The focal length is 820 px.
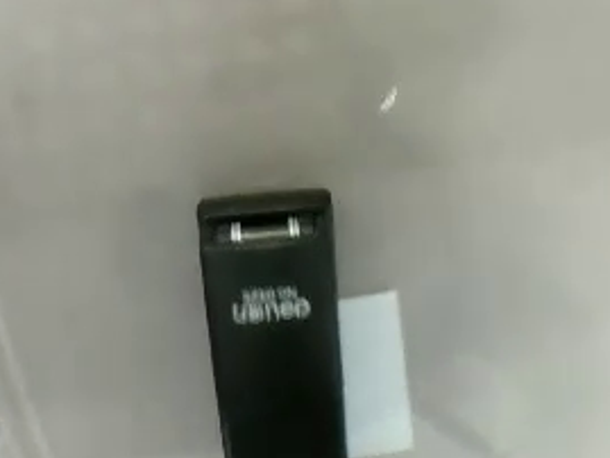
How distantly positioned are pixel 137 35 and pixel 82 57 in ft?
0.046

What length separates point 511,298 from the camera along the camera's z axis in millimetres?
217

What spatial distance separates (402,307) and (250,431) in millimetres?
60

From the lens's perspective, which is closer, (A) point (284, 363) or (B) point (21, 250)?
(A) point (284, 363)

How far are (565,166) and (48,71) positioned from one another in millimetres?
131

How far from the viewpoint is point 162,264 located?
0.207 meters

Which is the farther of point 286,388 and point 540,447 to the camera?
point 540,447

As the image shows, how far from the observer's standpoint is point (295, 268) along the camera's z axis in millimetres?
172

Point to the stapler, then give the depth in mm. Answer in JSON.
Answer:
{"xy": [284, 427], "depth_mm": 174}

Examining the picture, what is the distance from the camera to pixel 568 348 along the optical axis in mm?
224

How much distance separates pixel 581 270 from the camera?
216 millimetres

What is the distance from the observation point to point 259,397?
0.173 meters

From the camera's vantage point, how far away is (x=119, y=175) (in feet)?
0.651

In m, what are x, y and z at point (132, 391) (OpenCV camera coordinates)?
(-0.047, 0.043, 0.219)

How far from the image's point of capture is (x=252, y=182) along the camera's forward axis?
0.201 meters

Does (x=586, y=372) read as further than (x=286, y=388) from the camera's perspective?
Yes

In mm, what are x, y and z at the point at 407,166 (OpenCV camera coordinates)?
(25, -16, 203)

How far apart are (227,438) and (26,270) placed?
72 mm
